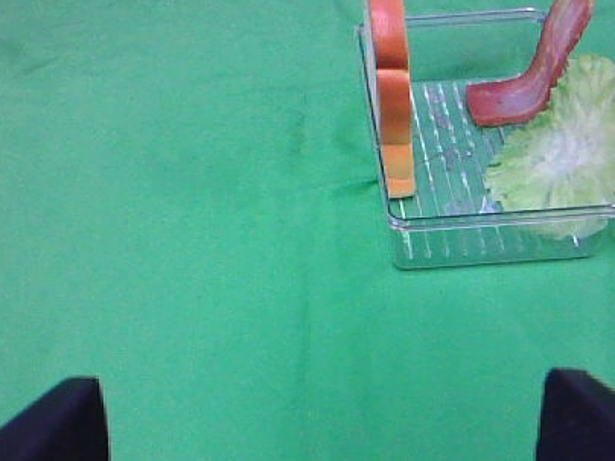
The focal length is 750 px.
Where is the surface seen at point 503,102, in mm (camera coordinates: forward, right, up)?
(529, 138, 90)

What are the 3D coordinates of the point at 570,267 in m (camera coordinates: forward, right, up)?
(0.441, 0.154, -0.021)

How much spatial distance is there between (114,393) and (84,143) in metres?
0.200

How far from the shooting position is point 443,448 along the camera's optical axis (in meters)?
0.373

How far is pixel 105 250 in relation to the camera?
0.463 m

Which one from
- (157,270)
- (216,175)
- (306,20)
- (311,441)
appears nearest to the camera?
(311,441)

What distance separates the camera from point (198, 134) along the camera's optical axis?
528mm

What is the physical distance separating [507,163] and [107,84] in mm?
299

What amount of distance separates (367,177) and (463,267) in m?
0.093

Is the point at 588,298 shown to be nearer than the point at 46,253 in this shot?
Yes

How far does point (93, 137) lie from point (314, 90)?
0.529ft

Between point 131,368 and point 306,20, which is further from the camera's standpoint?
point 306,20

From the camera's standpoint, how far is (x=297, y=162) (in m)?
0.507

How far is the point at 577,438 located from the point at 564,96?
1.352 ft

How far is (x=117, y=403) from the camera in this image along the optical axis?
0.395m

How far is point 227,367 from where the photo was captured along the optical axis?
407mm

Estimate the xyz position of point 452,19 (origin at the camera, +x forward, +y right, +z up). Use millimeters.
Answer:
(527, 102, 149)

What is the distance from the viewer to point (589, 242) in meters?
0.431

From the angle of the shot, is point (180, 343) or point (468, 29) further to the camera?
point (468, 29)

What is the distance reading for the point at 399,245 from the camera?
42.7cm

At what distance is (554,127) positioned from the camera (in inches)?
19.13

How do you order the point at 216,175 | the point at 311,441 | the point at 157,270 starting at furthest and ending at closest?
the point at 216,175 > the point at 157,270 > the point at 311,441

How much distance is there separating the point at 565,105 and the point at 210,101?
0.247 meters
